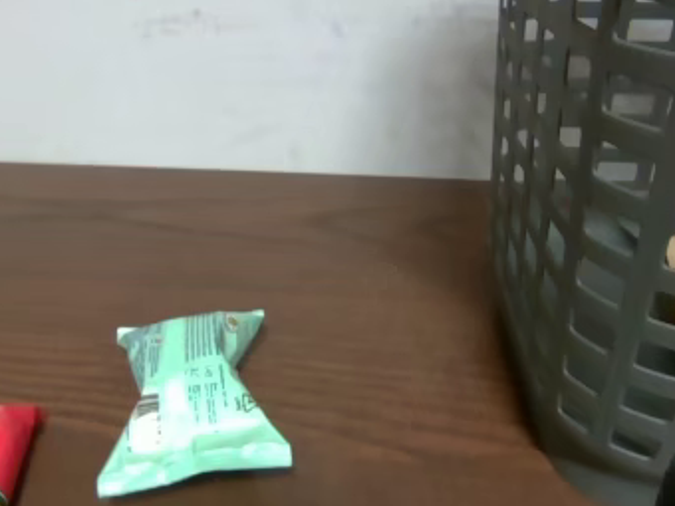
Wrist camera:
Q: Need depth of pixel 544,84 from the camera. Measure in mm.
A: around 280 mm
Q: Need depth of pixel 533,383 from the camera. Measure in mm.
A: around 326 mm
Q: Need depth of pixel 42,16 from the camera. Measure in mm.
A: around 577 mm
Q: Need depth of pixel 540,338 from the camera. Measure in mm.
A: around 308 mm
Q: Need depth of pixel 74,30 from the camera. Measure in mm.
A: around 582 mm
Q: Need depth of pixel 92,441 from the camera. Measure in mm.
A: around 325 mm
